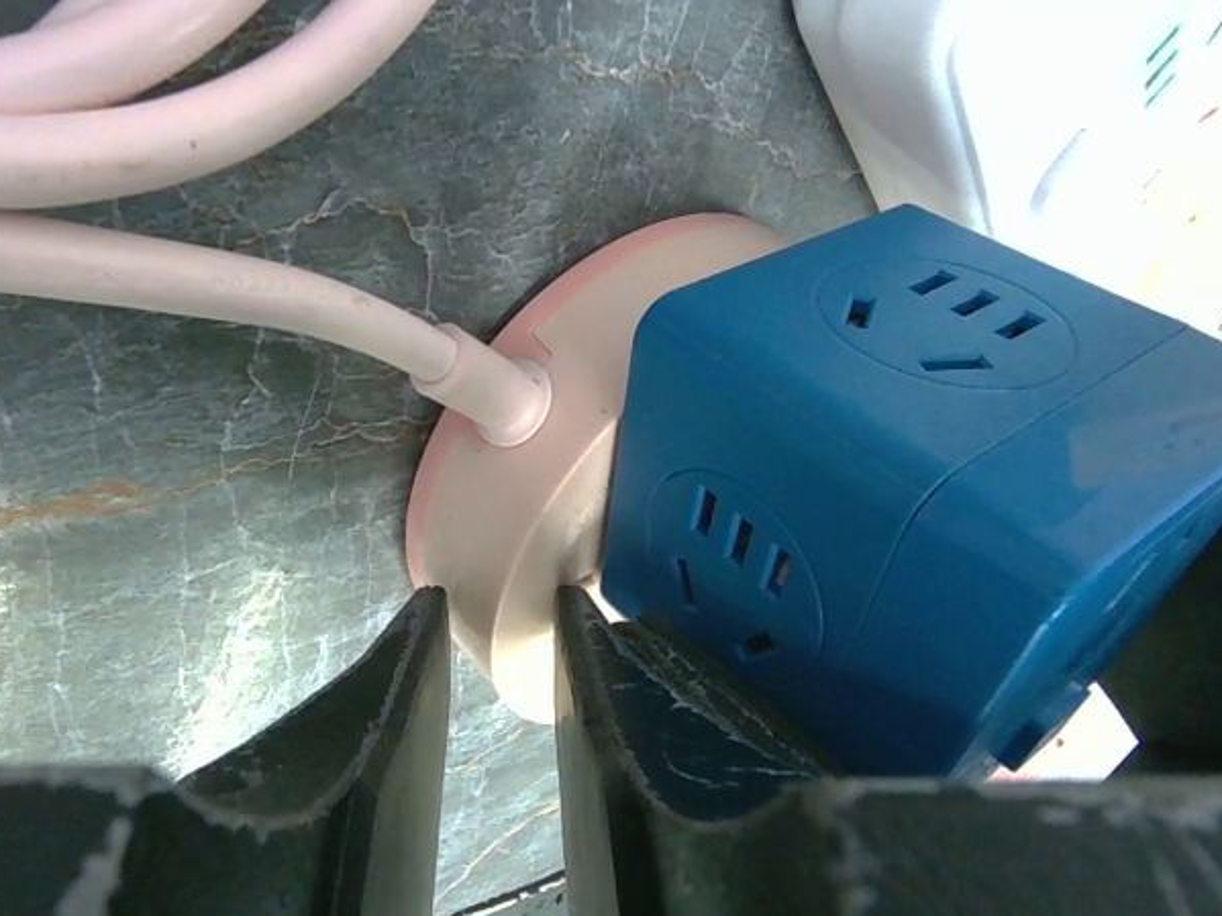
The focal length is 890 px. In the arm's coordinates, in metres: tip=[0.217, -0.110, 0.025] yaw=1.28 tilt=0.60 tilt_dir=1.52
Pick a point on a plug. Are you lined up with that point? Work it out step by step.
Plug: at (941, 451)
Where the gripper would land if lowered straight down: (496, 601)
Gap right in the picture ~ 0.025 m
Gap up in the picture ~ 0.056 m
Picture right, in the arm's axes = (cos(yaw), sin(yaw)) = (cos(1.28), sin(1.28)) = (0.287, 0.958)
Picture up, in the arm's axes = (-sin(yaw), cos(yaw)) = (-0.958, 0.287)
Move = gap right * picture right + gap up * picture up = 0.025 * (0.287, 0.958) + 0.056 * (-0.958, 0.287) = (-0.046, 0.040) m
Target = tip + move = (0.217, -0.110) + (-0.046, 0.040) = (0.171, -0.070) m
Length of the move = sqrt((-0.046)**2 + 0.040**2) = 0.061 m
Lined up (within 0.02 m)? 0.061 >= 0.02, so no
